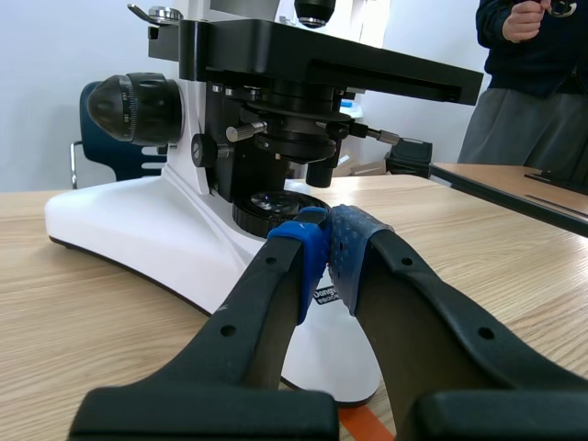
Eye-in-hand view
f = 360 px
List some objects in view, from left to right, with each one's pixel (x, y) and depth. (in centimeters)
- dark blue chair: [127, 160], 107.8 cm
- white and black microscope: [252, 96], 19.5 cm

